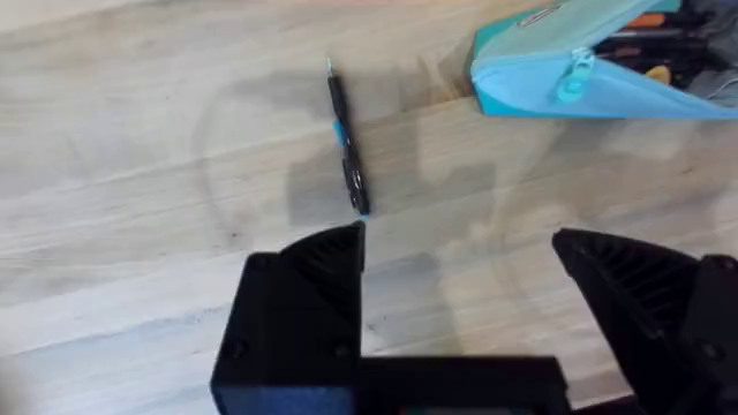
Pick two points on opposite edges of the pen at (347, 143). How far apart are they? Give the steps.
Real span ≈ 14.9 cm
Edge pixels: (329, 59), (363, 216)
Apparent span = √((363 − 329)² + (216 − 59)²) = 161 px
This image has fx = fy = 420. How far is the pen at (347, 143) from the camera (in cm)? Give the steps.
Depth = focal length × real span / apparent span = 420 × 14.9 / 161 = 38.9 cm
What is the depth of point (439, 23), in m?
0.389
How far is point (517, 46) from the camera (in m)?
0.343
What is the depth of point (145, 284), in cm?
39.7
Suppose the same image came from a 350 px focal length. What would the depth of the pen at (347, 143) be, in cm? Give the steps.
Depth = focal length × real span / apparent span = 350 × 14.9 / 161 = 32.4 cm
